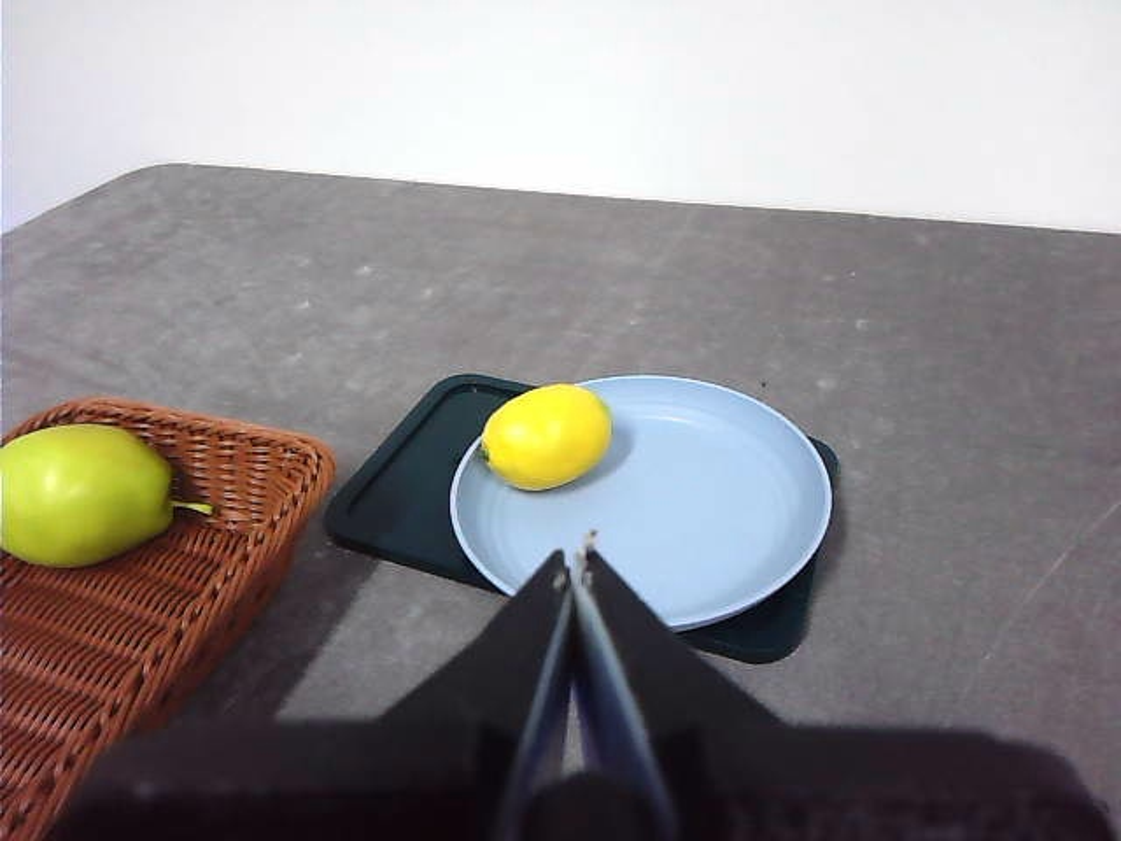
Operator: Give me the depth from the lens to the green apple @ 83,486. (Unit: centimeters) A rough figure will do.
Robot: Around 39 cm.
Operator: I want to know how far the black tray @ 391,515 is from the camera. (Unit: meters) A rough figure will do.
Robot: I'd say 0.45 m.
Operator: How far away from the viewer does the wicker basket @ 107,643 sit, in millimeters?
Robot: 381 mm, roughly.
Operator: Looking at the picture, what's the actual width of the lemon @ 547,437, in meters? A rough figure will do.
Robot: Somewhere near 0.07 m.
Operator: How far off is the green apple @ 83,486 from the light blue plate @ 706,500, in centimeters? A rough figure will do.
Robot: My estimate is 32 cm.
